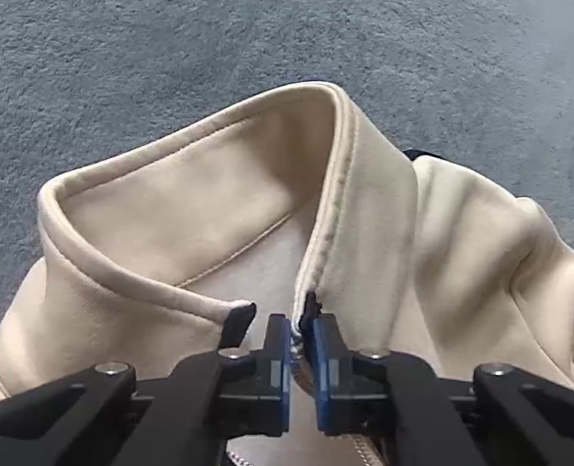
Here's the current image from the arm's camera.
- 0.2 metres — is the spot at <403, 86> closer than that to the camera? Reply YES or NO.
= NO
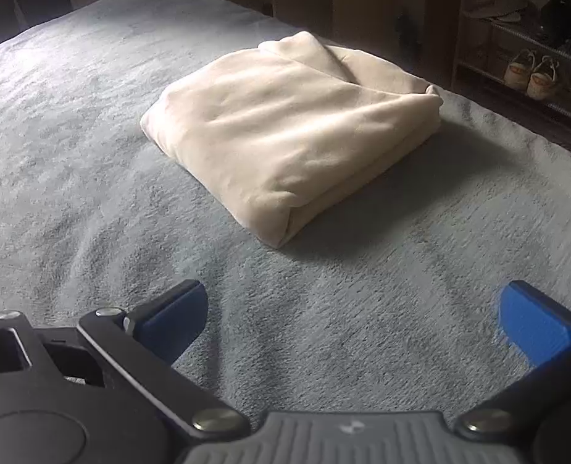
- 0.9 metres — is the spot at <552, 202> closer than that to the camera? Reply YES or NO.
= YES
